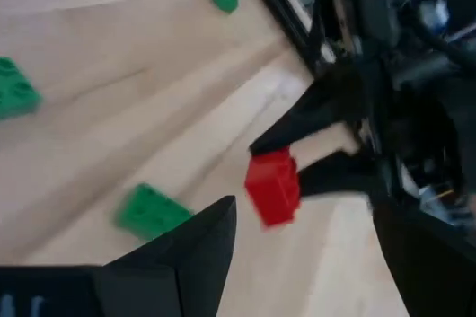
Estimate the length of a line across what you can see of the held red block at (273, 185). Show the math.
Physical span: about 4.2 cm
Edge pixels: (265, 154), (283, 223)
Span in pixels = sqrt((283 - 265)^2 + (223 - 154)^2) = 71 px
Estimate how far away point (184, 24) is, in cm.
35.0
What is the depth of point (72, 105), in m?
0.22
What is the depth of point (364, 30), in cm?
14.8
